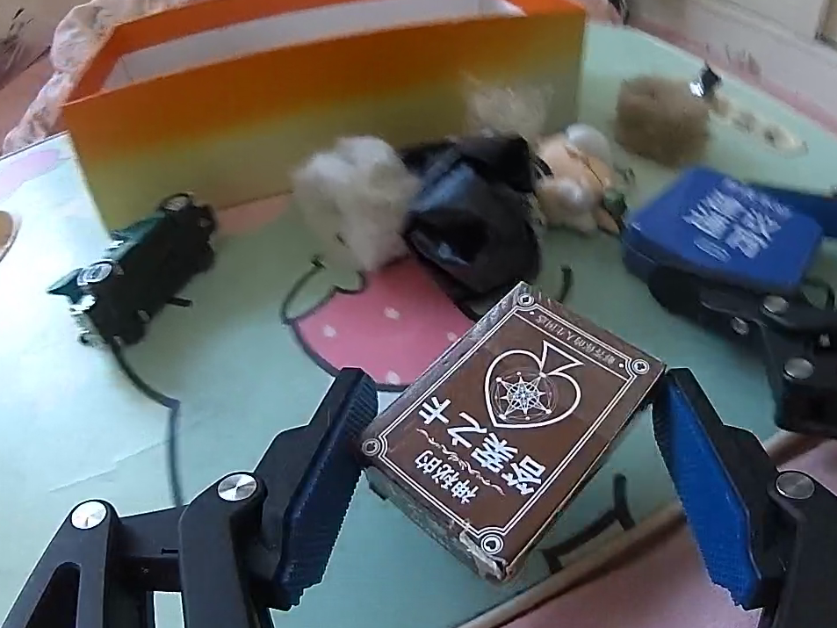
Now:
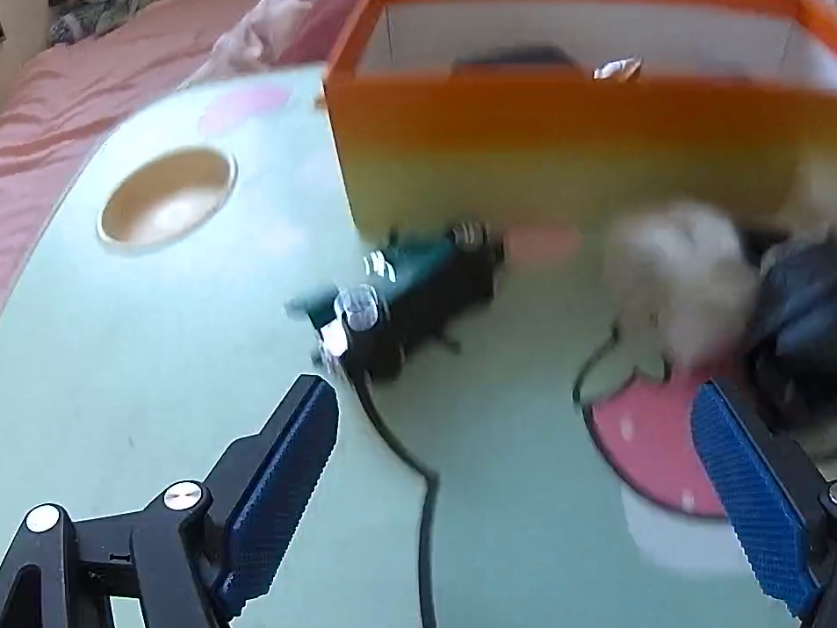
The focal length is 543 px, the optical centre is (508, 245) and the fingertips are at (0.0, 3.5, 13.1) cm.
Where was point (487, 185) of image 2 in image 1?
[208, 171]
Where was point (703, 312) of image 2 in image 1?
[367, 212]
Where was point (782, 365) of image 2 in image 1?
[430, 232]
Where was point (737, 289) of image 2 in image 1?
[397, 187]
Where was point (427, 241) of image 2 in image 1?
[150, 218]
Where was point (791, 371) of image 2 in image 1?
[439, 234]
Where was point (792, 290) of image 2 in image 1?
[436, 171]
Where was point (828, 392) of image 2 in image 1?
[476, 243]
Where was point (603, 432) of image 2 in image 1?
[309, 338]
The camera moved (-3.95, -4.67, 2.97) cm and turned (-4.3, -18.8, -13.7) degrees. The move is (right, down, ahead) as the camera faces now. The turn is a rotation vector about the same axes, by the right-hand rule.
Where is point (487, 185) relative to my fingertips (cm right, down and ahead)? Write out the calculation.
In image 1: (208, 171)
Lens distortion: too large to triangulate
Estimated depth ≈ 19.3 cm
Right of the camera = (x - centre x) · depth / focal length = (487 - 508) · 19.3 / 543 = -0.7 cm
Down from the camera = (y - centre y) · depth / focal length = (185 - 245) · 19.3 / 543 = -2.1 cm
From the fingertips = (right, down, depth) - fingertips = (-0.7, -2.1, 19.3) - (0.0, 3.5, 13.1) = (-0.7, -5.6, 6.2) cm
If I closed now, would that point be between the fingertips? no
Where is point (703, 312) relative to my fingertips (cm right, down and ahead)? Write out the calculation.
In image 1: (367, 212)
Lens distortion: small
With the camera's turn undone = (367, 212) rotated by (4.3, 18.8, 13.7) degrees = (563, 161)
Disparity in y = 161 - 312 = -151 px
Pixels from centre = 161 - 245 = -84 px
Depth = (focal length · move down - pixels from centre · move ahead) / disparity = (543 · (-4.67) - (-84) · 2.97) / (-151) = (-2535.81 - (-249.48)) / (-151) = -2286.33 / (-151) = 15.1 cm
Right of the camera ≈ 5.7 cm
Down from the camera ≈ 2.0 cm
From the fingertips = (right, down, depth) - fingertips = (5.7, 2.0, 15.1) - (0.0, 3.5, 13.1) = (5.7, -1.5, 2.0) cm
If I closed now, would that point be between the fingertips? no
